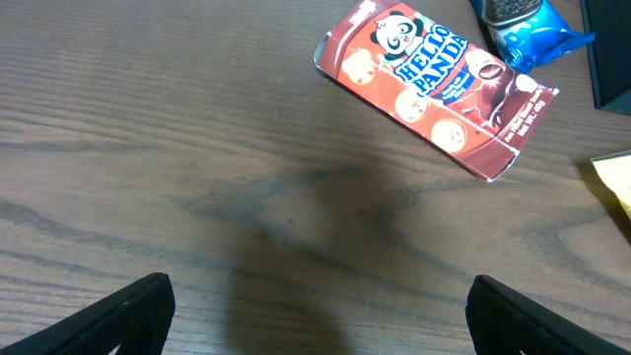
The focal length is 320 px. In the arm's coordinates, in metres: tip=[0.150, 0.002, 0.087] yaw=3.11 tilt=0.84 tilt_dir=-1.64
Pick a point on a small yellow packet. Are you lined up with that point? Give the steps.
Small yellow packet: pixel (612, 166)
Spot straight below the gripper: (308, 299)
Offset right in the picture ~ 0.198 m
Offset up in the picture ~ 0.083 m
Picture right, in the arm's axes = (cos(yaw), sin(yaw)) = (cos(3.11), sin(3.11)) = (-1.000, 0.032)
Picture up, in the arm's axes = (-sin(yaw), cos(yaw)) = (-0.032, -1.000)
Move = offset right * picture right + offset up * picture up = 0.198 * (-1.000, 0.032) + 0.083 * (-0.032, -1.000) = (-0.201, -0.077) m
Target = tip + move = (0.150, 0.002) + (-0.201, -0.077) = (-0.051, -0.075) m
Length of the move = sqrt((-0.201)**2 + (-0.077)**2) = 0.215 m
Lined up (within 0.02 m)? 0.215 >= 0.02, so no
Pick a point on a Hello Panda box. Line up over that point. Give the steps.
Hello Panda box: pixel (448, 89)
Spot straight below the gripper: (308, 299)
Offset right in the picture ~ 0.083 m
Offset up in the picture ~ 0.122 m
Picture right, in the arm's axes = (cos(yaw), sin(yaw)) = (cos(3.11), sin(3.11)) = (-1.000, 0.032)
Picture up, in the arm's axes = (-sin(yaw), cos(yaw)) = (-0.032, -1.000)
Move = offset right * picture right + offset up * picture up = 0.083 * (-1.000, 0.032) + 0.122 * (-0.032, -1.000) = (-0.087, -0.119) m
Target = tip + move = (0.150, 0.002) + (-0.087, -0.119) = (0.063, -0.117) m
Length of the move = sqrt((-0.087)**2 + (-0.119)**2) = 0.147 m
Already lined up (within 0.02 m)? 0.147 >= 0.02, so no
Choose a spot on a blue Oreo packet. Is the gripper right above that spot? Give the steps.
Blue Oreo packet: pixel (533, 35)
Spot straight below the gripper: (308, 299)
Offset right in the picture ~ 0.155 m
Offset up in the picture ~ 0.175 m
Picture right, in the arm's axes = (cos(yaw), sin(yaw)) = (cos(3.11), sin(3.11)) = (-1.000, 0.032)
Picture up, in the arm's axes = (-sin(yaw), cos(yaw)) = (-0.032, -1.000)
Move = offset right * picture right + offset up * picture up = 0.155 * (-1.000, 0.032) + 0.175 * (-0.032, -1.000) = (-0.161, -0.170) m
Target = tip + move = (0.150, 0.002) + (-0.161, -0.170) = (-0.011, -0.168) m
Length of the move = sqrt((-0.161)**2 + (-0.170)**2) = 0.234 m
Lined up (within 0.02 m)? 0.234 >= 0.02, so no
